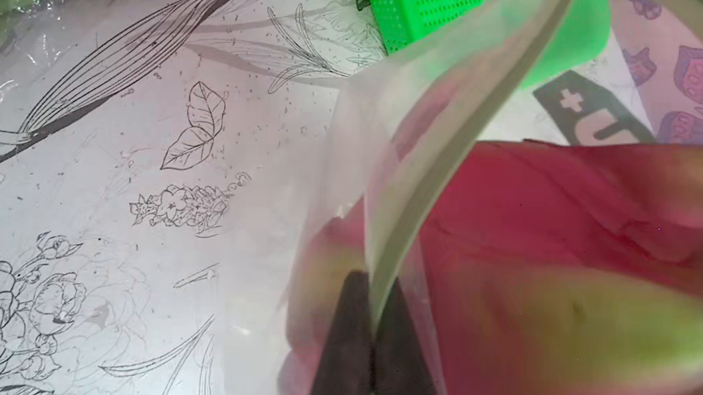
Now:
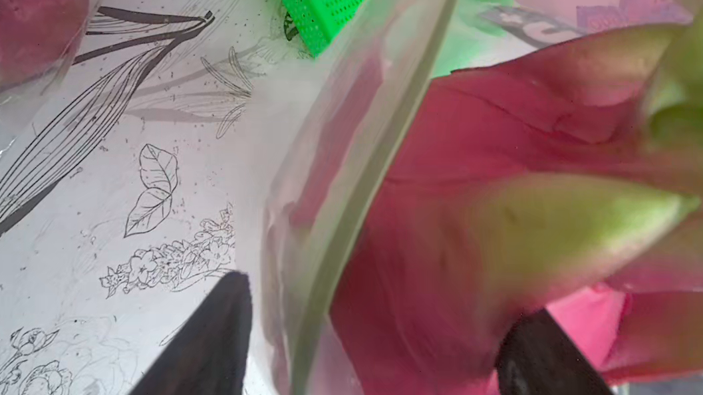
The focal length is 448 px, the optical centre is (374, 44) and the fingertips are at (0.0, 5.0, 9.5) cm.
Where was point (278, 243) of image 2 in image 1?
[310, 228]
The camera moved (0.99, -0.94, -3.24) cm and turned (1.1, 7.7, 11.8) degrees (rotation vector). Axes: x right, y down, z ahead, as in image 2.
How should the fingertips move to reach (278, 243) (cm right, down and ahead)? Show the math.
Same point in image 1: (310, 228)
Lens distortion: small, but non-square pixels can throw off triangulation
Estimated depth ~ 10.7 cm
Right of the camera ~ -2.3 cm
Down from the camera ~ 4.4 cm
Offset = (right, down, depth) - fingertips = (-2.3, 4.4, 10.7) - (0.0, 5.0, 9.5) = (-2.3, -0.6, 1.2) cm
Between the fingers? maybe
